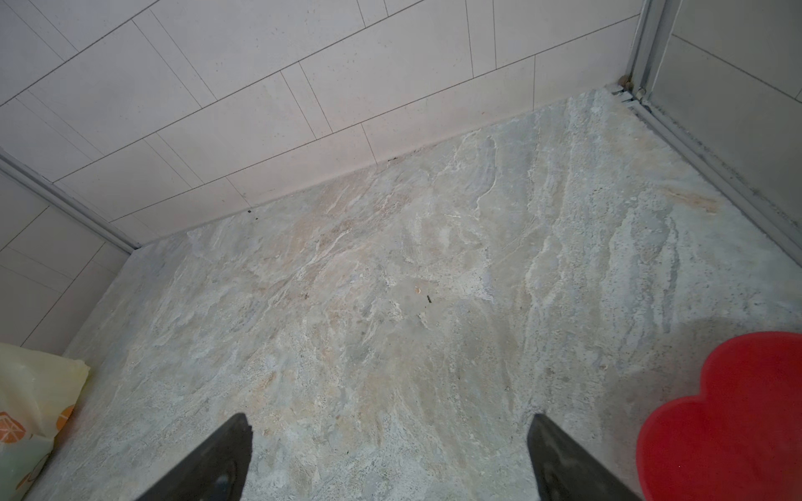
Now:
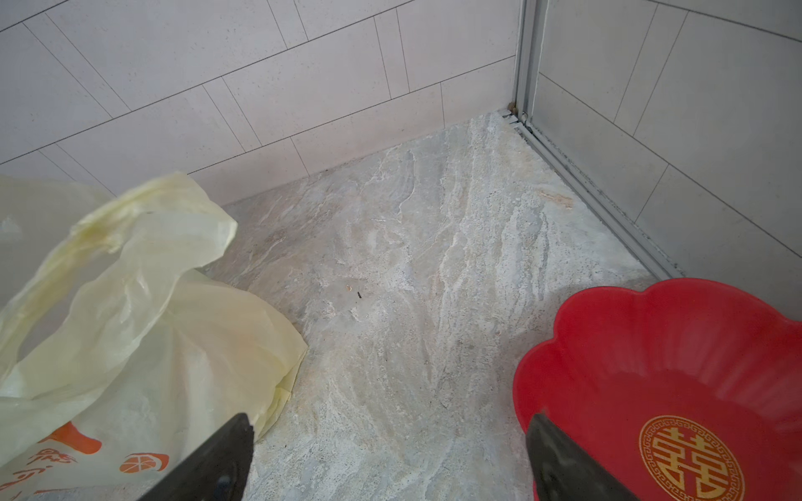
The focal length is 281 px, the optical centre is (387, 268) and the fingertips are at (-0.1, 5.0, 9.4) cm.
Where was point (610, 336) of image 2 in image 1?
[786, 403]
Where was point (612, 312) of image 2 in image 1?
[793, 371]
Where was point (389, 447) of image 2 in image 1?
[461, 480]
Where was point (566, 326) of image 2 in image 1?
[719, 381]
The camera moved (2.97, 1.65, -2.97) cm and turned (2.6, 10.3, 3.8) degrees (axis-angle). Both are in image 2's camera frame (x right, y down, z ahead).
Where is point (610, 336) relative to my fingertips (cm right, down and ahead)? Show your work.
In image 1: (786, 403)
Lens distortion: small
Corrected for the turn = (786, 403) rotated by (-2.6, -10.3, -3.8) degrees = (675, 370)
Parallax in x = 675 − 610 = 65 px
Pixels from centre = 675 − 387 = 288 px
Depth = (focal length × move right − pixels from centre × move ahead) ÷ parallax = (281 × 2.97 − 288 × (-2.97)) ÷ 65 = (834.57 − (-855.36)) ÷ 65 = 1689.93 ÷ 65 = 26.0 cm
Right of the camera ≈ 20.7 cm
Down from the camera ≈ 5.8 cm
From the fingertips = (right, down, depth) − fingertips = (20.7, 5.8, 26.0) − (-0.1, 5.0, 9.4) = (20.8, 0.8, 16.6) cm
Between the fingers? no
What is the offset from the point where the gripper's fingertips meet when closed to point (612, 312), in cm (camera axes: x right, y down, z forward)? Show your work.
In image 1: (793, 371)
Lens distortion: small
Corrected for the turn = (793, 371) rotated by (-2.6, -10.3, -3.8) degrees = (677, 343)
Parallax in x = 677 − 612 = 65 px
Pixels from centre = 677 − 387 = 290 px
Depth = (focal length × move right − pixels from centre × move ahead) ÷ parallax = (281 × 2.97 − 290 × (-2.97)) ÷ 65 = (834.57 − (-861.3)) ÷ 65 = 1695.87 ÷ 65 = 26.1 cm
Right of the camera ≈ 21.0 cm
Down from the camera ≈ 3.8 cm
From the fingertips = (right, down, depth) − fingertips = (21.0, 3.8, 26.1) − (-0.1, 5.0, 9.4) = (21.1, -1.2, 16.7) cm
Between the fingers? no
